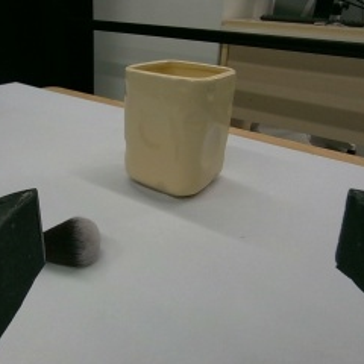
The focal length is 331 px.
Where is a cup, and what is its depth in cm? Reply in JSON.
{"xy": [178, 125], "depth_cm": 27.0}
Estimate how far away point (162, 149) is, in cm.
28.8
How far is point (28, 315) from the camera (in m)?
0.186
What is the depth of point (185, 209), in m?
0.294
